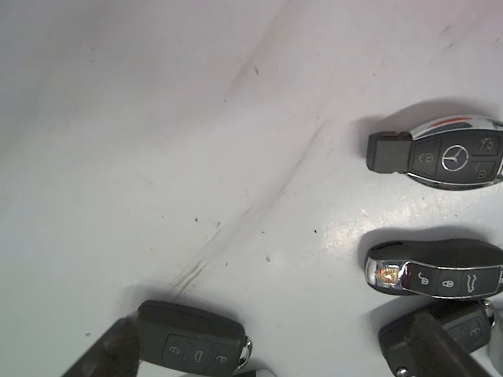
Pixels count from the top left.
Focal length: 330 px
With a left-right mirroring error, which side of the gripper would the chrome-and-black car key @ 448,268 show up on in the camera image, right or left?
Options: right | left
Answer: left
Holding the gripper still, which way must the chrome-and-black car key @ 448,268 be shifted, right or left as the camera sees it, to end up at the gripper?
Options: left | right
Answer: left
